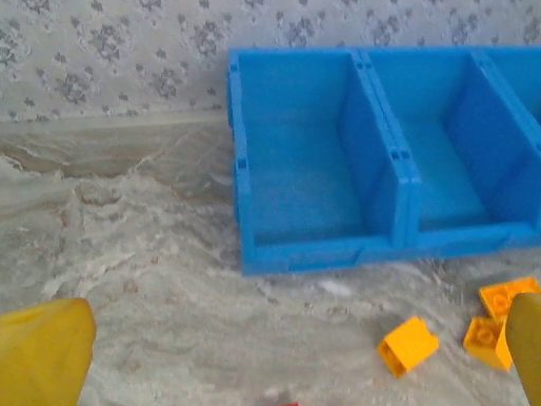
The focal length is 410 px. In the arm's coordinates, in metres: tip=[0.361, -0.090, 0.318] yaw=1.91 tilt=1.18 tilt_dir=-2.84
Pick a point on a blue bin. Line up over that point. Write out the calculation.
Blue bin: at (323, 185)
Going straight down, the gripper lands: below the picture
Offset right in the picture ≈ 0.055 m
Offset up in the picture ≈ 0.276 m
Picture right, in the arm's axes = (cos(yaw), sin(yaw)) = (cos(1.91), sin(1.91)) = (-0.333, 0.943)
Picture up, in the arm's axes = (-sin(yaw), cos(yaw)) = (-0.943, -0.333)
Move = offset right × picture right + offset up × picture up = 0.055 × (-0.333, 0.943) + 0.276 × (-0.943, -0.333) = (-0.279, -0.040) m
New position = tip + move = (0.361, -0.090) + (-0.279, -0.040) = (0.082, -0.130) m
Distance to move = √((-0.279)² + (-0.040)²) = 0.282 m
Already lined up (within 0.02 m)? 0.282 ≥ 0.02, so no
